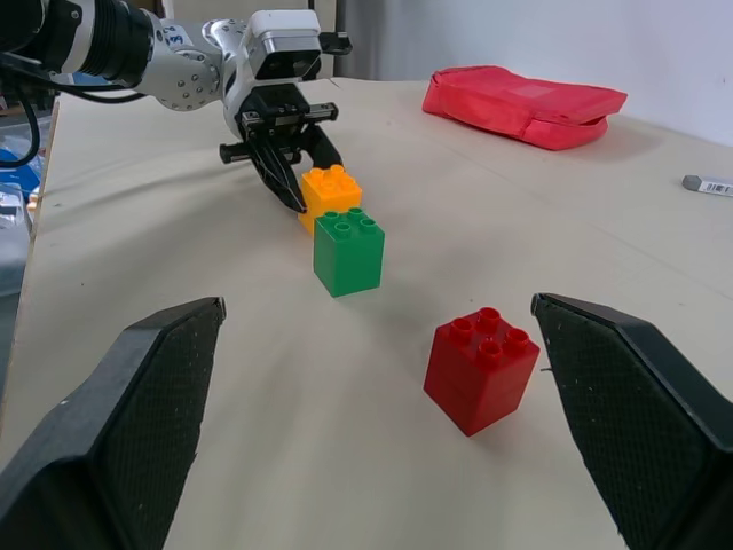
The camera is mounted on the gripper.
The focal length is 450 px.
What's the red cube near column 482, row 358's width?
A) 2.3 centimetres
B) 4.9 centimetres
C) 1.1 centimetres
B

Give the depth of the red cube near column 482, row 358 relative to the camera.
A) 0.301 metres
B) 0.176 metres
B

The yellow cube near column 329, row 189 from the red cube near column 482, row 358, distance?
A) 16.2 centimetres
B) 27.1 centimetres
A

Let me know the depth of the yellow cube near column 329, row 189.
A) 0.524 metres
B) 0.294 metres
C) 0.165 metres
B

